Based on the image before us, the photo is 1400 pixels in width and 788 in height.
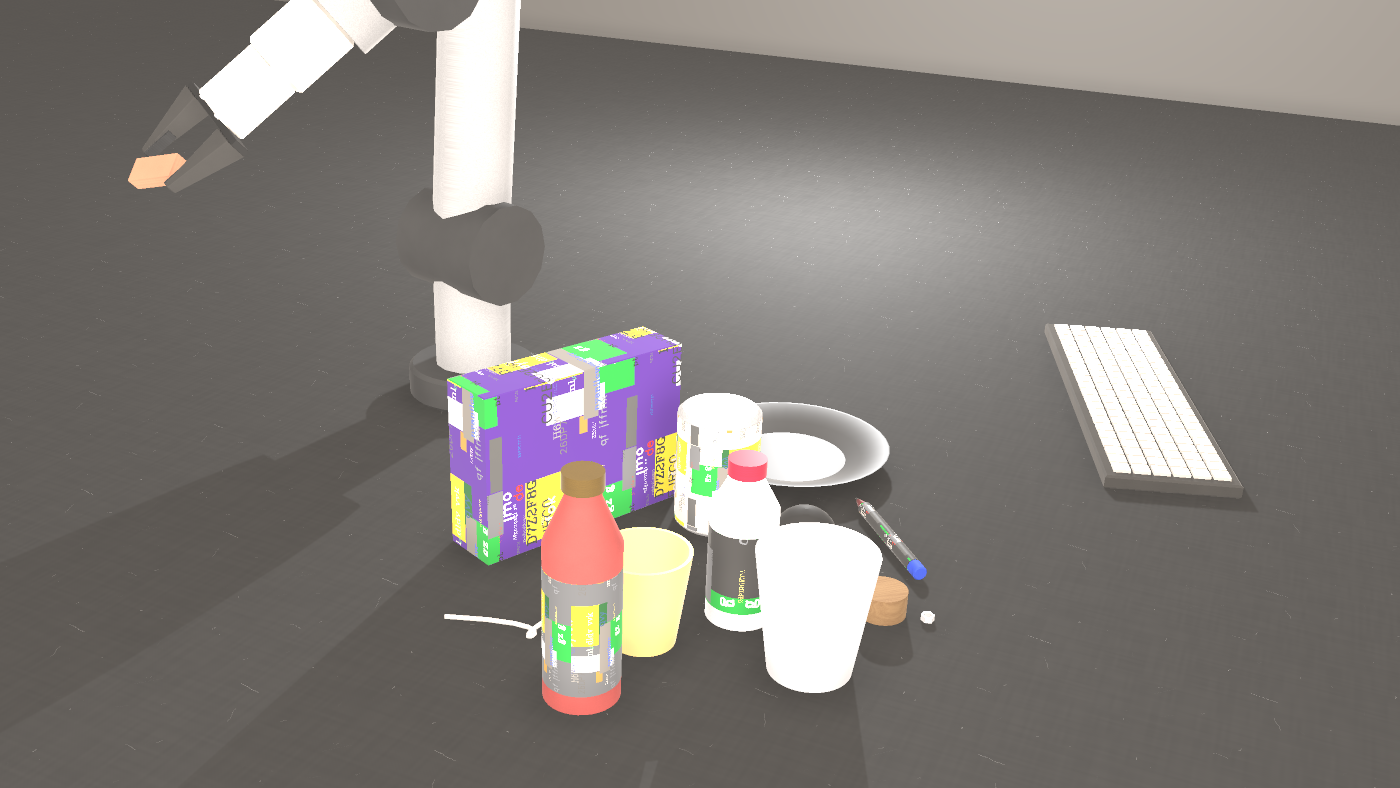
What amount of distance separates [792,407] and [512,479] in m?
0.395

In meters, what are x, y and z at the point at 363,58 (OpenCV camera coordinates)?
(-0.827, -0.825, 3.342)

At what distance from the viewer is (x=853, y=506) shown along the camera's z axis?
1258 millimetres

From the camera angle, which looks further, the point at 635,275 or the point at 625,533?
the point at 635,275

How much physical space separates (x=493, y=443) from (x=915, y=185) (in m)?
1.458

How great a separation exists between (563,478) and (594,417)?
263 mm

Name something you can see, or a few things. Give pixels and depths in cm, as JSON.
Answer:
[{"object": "bottle", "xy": [737, 541], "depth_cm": 102.7}, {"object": "plate", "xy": [818, 445], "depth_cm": 136.8}]

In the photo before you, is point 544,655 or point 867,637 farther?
point 867,637

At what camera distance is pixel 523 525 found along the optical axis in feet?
3.758

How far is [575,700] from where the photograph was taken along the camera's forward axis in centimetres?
94.7

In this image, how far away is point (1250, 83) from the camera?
3168mm

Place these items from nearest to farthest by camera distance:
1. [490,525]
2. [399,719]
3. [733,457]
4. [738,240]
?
[399,719]
[733,457]
[490,525]
[738,240]

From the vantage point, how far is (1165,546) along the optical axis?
1.211m

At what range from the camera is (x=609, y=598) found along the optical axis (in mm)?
924

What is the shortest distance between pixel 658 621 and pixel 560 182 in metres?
1.420

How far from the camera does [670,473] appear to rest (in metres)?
1.249

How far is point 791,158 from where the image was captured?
2.538 meters

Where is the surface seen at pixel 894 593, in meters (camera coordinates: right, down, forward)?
(0.154, 0.158, 1.078)
